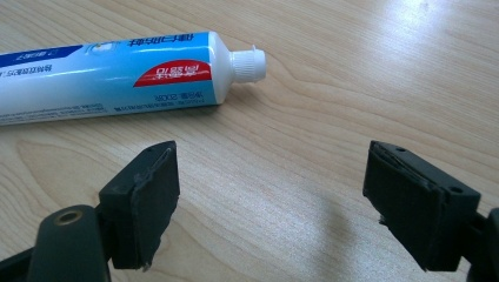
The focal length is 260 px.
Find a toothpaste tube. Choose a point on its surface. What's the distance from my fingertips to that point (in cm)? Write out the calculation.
Where the fingertips would meet: at (269, 155), depth ≈ 11.2 cm
Toothpaste tube: at (168, 72), depth ≈ 12.1 cm
Ahead = object depth - fingertip depth = 12.1 - 11.2 = 0.9 cm
Right of the fingertips ≈ -4.7 cm
Down from the fingertips ≈ -3.9 cm
Straight-line distance = sqrt(ahead^2 + right^2 + down^2) = sqrt(0.9^2 + (-4.7)^2 + (-3.9)^2) = 6.2 cm
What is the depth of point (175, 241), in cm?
11.1
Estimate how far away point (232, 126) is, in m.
0.14
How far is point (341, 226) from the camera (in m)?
0.12
